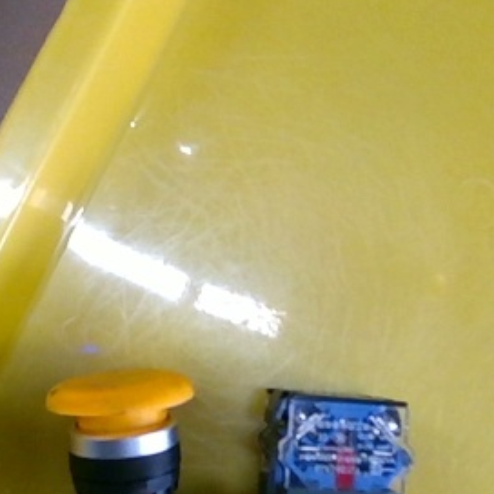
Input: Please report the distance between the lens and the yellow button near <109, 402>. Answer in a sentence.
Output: Measured from the camera, the yellow button near <109, 402> is 175 millimeters away.
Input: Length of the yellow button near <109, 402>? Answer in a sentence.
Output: Judging from the image, the yellow button near <109, 402> is about 35 millimeters long.
